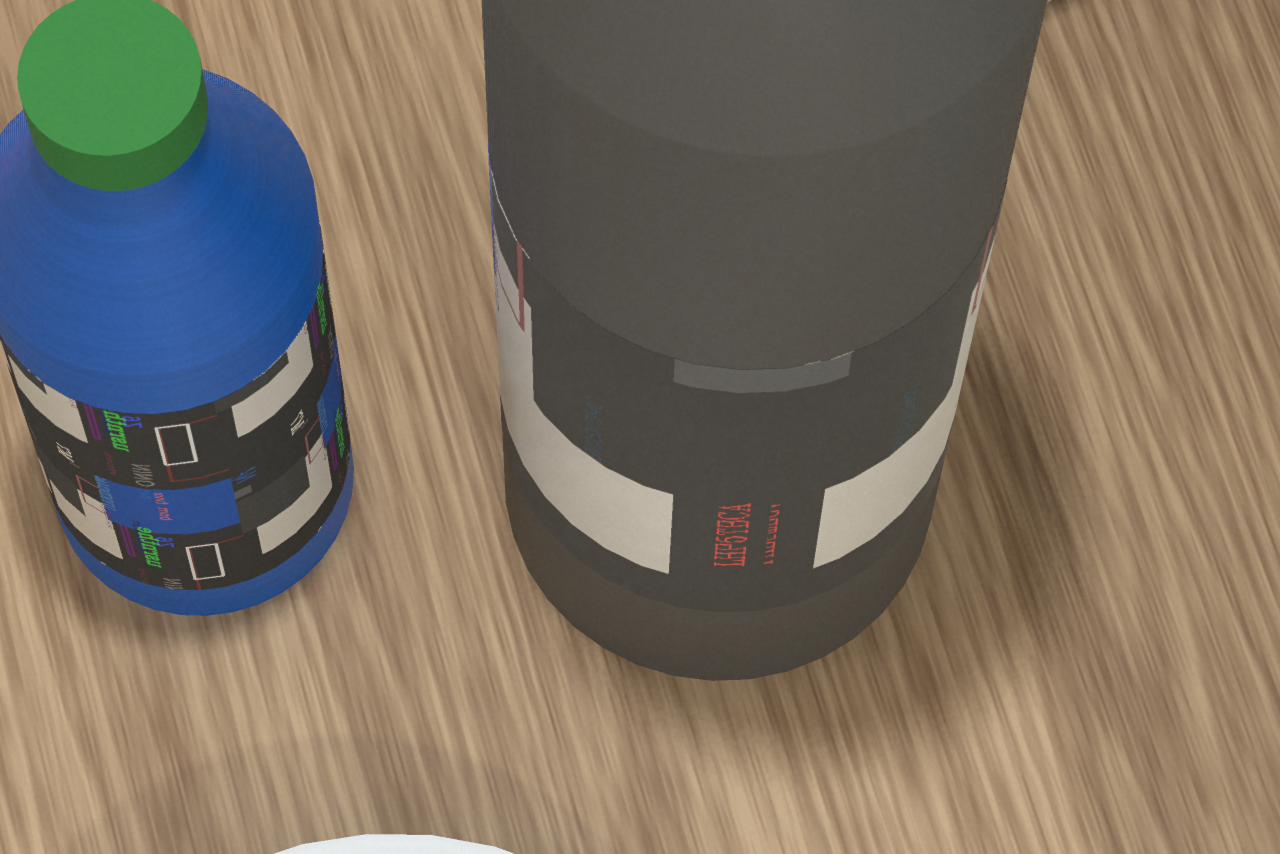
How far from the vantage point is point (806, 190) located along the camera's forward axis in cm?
57.9

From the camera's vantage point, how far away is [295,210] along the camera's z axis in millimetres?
680

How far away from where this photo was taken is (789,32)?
21.84 inches

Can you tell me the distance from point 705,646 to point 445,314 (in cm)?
9.8

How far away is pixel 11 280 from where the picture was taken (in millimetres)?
673

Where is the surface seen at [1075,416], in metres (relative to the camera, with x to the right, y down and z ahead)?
(0.090, -0.002, 0.806)

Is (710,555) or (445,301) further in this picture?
(445,301)

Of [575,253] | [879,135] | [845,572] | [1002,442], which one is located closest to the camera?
[879,135]

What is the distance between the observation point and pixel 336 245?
2.685ft

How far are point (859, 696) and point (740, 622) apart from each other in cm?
4.2

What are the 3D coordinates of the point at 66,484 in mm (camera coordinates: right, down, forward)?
(-109, 11, 742)

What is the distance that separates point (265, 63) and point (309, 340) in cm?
14.5

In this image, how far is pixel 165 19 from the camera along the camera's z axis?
642mm

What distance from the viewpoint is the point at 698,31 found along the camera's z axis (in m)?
0.556

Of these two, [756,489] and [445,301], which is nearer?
[756,489]

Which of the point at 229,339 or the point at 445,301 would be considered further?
the point at 445,301

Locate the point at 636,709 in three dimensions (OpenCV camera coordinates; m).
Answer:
(-0.001, 0.056, 0.780)

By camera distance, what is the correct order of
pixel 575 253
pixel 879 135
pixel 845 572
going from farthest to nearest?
1. pixel 845 572
2. pixel 575 253
3. pixel 879 135

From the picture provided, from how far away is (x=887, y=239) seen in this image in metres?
0.605

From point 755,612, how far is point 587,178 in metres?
0.170

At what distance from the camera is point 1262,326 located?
2.671 feet

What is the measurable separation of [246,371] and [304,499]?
0.073 meters

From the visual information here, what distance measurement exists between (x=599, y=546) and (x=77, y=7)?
0.508 ft
